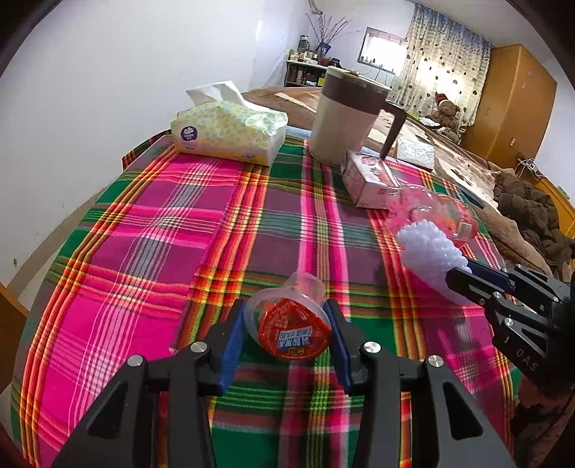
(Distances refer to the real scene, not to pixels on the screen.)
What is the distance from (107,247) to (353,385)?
0.625ft

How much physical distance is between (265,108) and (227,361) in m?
0.314

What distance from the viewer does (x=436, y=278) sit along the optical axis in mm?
143

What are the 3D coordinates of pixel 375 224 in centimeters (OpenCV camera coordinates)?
(9.3, -2.6, 21.4)

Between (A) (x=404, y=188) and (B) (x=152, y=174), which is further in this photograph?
(B) (x=152, y=174)

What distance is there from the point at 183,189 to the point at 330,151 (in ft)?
0.631

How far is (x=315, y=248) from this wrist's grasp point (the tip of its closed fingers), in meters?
0.063

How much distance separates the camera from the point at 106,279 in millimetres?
122

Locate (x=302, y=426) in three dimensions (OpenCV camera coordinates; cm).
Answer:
(0.9, 9.5, 9.2)

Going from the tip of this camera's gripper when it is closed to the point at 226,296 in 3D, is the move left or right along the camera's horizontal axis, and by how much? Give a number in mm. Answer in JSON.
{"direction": "left", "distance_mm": 36}

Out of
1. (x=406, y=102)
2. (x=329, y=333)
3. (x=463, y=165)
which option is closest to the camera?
(x=329, y=333)

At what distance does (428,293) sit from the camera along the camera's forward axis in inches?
6.48

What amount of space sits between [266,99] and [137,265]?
67.3 centimetres

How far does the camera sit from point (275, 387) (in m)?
0.104

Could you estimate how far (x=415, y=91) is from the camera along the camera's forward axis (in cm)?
164.8

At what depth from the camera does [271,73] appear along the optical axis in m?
1.619

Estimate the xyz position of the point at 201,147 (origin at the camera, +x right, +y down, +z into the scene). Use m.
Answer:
(-0.100, -0.124, 0.235)

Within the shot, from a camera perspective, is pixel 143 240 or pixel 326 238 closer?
pixel 143 240

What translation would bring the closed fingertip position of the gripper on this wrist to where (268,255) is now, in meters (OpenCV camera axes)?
(-0.011, -0.031, 0.033)

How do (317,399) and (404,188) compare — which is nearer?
(317,399)

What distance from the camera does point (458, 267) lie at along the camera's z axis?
0.423 ft

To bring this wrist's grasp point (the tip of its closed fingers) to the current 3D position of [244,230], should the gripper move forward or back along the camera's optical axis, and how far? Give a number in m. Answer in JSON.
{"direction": "forward", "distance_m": 0.046}

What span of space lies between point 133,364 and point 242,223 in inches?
5.47

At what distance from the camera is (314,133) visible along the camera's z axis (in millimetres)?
276

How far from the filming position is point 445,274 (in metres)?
0.137

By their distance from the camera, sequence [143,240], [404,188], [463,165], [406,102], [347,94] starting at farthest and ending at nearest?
[406,102]
[463,165]
[347,94]
[404,188]
[143,240]

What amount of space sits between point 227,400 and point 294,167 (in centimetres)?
25.0
